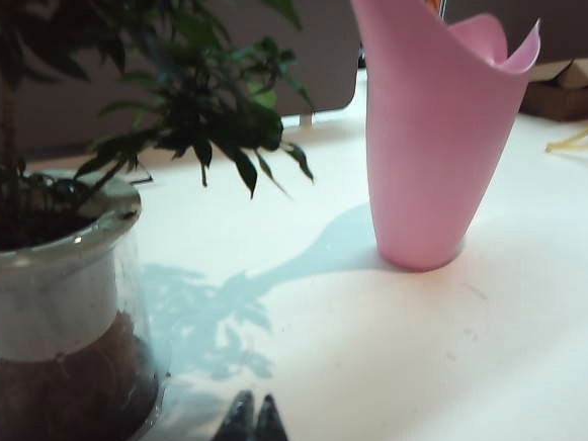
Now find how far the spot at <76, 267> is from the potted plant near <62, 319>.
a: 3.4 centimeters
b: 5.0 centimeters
a: 3.4 centimeters
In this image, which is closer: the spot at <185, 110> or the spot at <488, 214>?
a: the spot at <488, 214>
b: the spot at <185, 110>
b: the spot at <185, 110>
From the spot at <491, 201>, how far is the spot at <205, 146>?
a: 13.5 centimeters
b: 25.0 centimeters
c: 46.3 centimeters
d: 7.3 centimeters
c: 46.3 centimeters
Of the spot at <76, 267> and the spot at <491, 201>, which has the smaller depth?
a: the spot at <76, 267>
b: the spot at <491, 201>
a: the spot at <76, 267>
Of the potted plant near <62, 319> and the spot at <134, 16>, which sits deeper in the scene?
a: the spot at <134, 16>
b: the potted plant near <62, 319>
b: the potted plant near <62, 319>
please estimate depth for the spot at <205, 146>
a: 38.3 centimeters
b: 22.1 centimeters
b: 22.1 centimeters
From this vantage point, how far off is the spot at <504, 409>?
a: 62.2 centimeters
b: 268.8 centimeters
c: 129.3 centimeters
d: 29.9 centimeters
d: 29.9 centimeters
